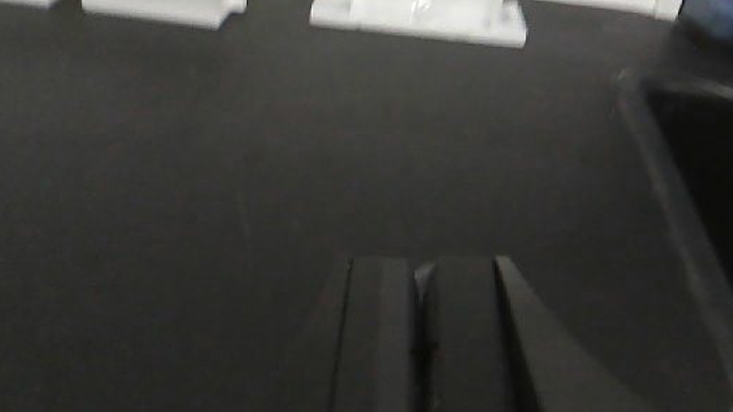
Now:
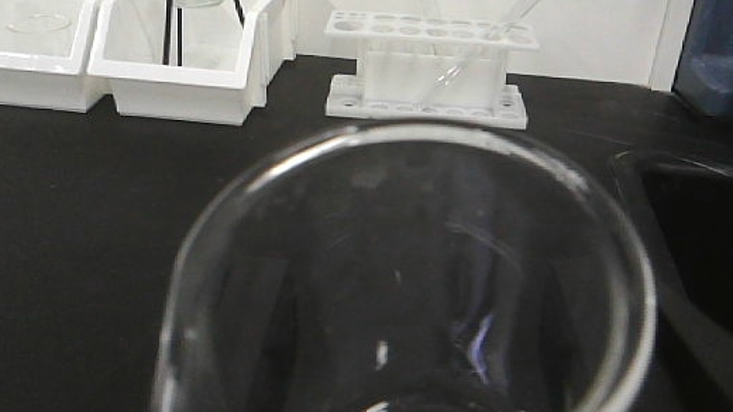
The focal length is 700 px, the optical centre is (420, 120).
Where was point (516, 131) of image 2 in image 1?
[513, 49]
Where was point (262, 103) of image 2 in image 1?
[242, 10]
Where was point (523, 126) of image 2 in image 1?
[521, 43]
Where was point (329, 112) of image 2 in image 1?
[313, 21]
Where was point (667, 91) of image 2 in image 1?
[674, 14]
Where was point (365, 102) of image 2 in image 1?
[353, 11]
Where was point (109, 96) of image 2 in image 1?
out of view
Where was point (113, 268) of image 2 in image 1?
[71, 160]
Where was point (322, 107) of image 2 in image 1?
[306, 16]
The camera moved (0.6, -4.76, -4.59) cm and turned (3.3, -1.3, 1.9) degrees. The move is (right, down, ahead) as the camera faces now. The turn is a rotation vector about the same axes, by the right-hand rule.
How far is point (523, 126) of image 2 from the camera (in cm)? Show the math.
Match in image 1: (521, 43)
Lens distortion: small
Without the rotation = (521, 43) rotated by (-3.3, 1.3, -1.9) degrees = (535, 80)
Shift in y = 80 - 126 = -46 px
Pixels from centre = 80 - 120 = -40 px
Depth = (focal length · move down - pixels from centre · move ahead) / shift = (700 · (-4.76) - (-40) · (-4.59)) / (-46) = (-3332 - 183.6) / (-46) = -3515.6 / (-46) = 76.4 cm
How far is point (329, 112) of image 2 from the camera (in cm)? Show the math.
Match in image 1: (313, 21)
Lens distortion: small
Without the rotation = (313, 21) rotated by (-3.3, 1.3, -1.9) degrees = (327, 65)
Shift in y = 65 - 112 = -47 px
Pixels from centre = 65 - 120 = -55 px
Depth = (focal length · move down - pixels from centre · move ahead) / shift = (700 · (-4.76) - (-55) · (-4.59)) / (-47) = (-3332 - 252.45) / (-47) = -3584.45 / (-47) = 76.3 cm
